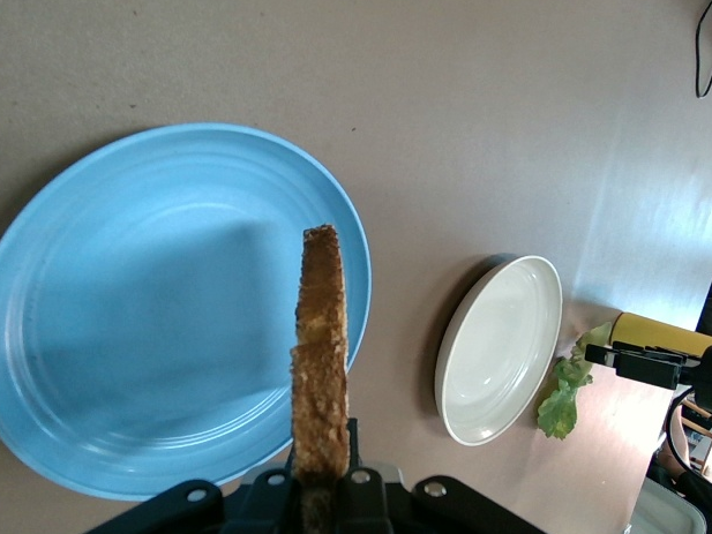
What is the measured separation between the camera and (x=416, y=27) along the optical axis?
0.302 metres

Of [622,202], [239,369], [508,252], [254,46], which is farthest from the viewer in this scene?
[622,202]

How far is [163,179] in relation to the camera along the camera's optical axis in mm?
215

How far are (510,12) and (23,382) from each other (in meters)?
0.406

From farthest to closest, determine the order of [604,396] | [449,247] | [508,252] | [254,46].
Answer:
1. [604,396]
2. [508,252]
3. [449,247]
4. [254,46]

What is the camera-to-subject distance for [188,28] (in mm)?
214

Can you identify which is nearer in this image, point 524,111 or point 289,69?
point 289,69

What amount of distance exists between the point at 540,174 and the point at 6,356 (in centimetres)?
44.5

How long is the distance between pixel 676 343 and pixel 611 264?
0.154 meters

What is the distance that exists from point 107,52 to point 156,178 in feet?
0.183

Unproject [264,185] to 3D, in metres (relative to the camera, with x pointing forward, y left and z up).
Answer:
(0.249, 0.050, 0.045)

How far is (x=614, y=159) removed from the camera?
553 mm

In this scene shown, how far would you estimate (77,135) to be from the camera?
19.6cm

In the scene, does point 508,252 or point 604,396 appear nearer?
point 508,252

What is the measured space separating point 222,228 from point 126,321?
6.7 centimetres

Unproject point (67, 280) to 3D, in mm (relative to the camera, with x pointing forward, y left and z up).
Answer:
(199, 129, -6)

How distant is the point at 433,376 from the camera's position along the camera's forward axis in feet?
1.374

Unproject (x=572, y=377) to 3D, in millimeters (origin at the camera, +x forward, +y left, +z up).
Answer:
(587, -289, -147)

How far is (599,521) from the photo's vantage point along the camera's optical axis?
3.293 feet

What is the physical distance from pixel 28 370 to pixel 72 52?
0.452 ft

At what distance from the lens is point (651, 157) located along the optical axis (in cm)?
63.1

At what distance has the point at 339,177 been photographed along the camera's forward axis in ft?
0.958

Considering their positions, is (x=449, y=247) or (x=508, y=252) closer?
(x=449, y=247)
